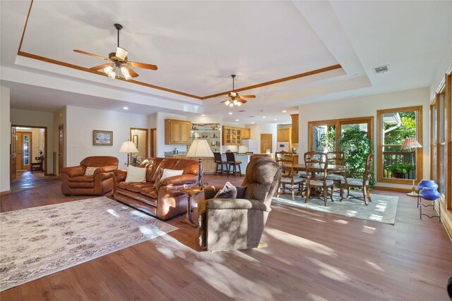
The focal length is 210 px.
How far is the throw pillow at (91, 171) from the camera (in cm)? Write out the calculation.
Edge pixels: (84, 175), (98, 167)
Actual size ≈ 39.1 cm
Size in pixels = √((98 - 84)² + (175 - 167)²) = 16 px
Distance from the camera = focal length · actual size / size in pixels = 210 · 39.1 / 16 = 513.2 cm
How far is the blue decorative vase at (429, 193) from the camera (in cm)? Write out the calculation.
Edge pixels: (418, 192), (440, 195)
Actual size ≈ 33.1 cm
Size in pixels = √((440 - 418)² + (195 - 192)²) = 22 px
Distance from the camera = focal length · actual size / size in pixels = 210 · 33.1 / 22 = 316.0 cm
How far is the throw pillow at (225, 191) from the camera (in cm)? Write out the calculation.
Edge pixels: (214, 196), (236, 196)
Actual size ≈ 27.2 cm
Size in pixels = 236 - 214 = 22 px
Distance from the camera = focal length · actual size / size in pixels = 210 · 27.2 / 22 = 259.6 cm
